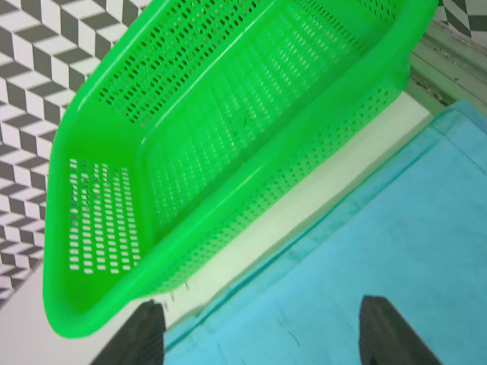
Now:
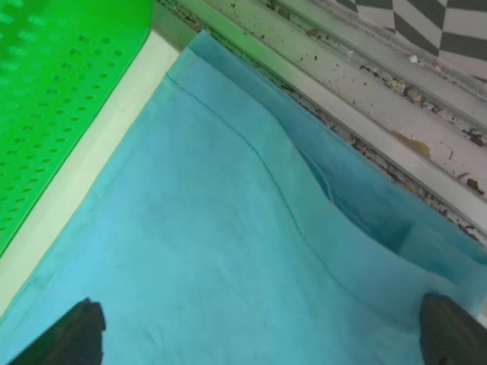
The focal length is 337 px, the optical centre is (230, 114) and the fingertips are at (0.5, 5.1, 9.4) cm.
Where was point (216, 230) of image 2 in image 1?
[467, 254]
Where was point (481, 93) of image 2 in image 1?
out of view
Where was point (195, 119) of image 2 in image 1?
[453, 163]
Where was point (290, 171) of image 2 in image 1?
out of view
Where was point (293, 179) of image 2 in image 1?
out of view
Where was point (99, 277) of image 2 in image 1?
[346, 266]
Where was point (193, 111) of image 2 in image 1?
[452, 156]
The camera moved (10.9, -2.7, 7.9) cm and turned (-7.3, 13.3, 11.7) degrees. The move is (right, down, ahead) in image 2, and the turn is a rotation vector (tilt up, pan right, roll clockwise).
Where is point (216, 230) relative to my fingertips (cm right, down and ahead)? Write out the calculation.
In image 1: (467, 254)
Lens distortion: small
Corrected for the turn = (467, 254) rotated by (7.3, -13.3, -11.7) degrees = (375, 157)
Disparity in x = 375 - 216 = 159 px
Pixels from centre = 375 - 230 = 145 px
Depth = (focal length * move right - pixels from centre * move ahead) / disparity = (337 * 10.9 - 145 * 7.9) / 159 = (3673.3 - 1145.5) / 159 = 2527.8 / 159 = 15.9 cm
Right of the camera ≈ -0.7 cm
Down from the camera ≈ 5.1 cm
From the fingertips = (right, down, depth) - fingertips = (-0.7, 5.1, 15.9) - (0.5, 5.1, 9.4) = (-1.2, 0.0, 6.5) cm
Between the fingers? no
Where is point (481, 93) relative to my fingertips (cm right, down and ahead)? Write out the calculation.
In image 1: out of view, so can't triangulate
Depth by eye ≈ 16.7 cm
Right of the camera = (x - centre x) * depth / focal length = (481 - 230) * 16.7 / 337 = 12.4 cm
Down from the camera = (y - centre y) * depth / focal length = (93 - 114) * 16.7 / 337 = -1.0 cm
From the fingertips = (right, down, depth) - fingertips = (12.4, -1.0, 16.7) - (0.5, 5.1, 9.4) = (11.9, -6.1, 7.3) cm
Between the fingers? no
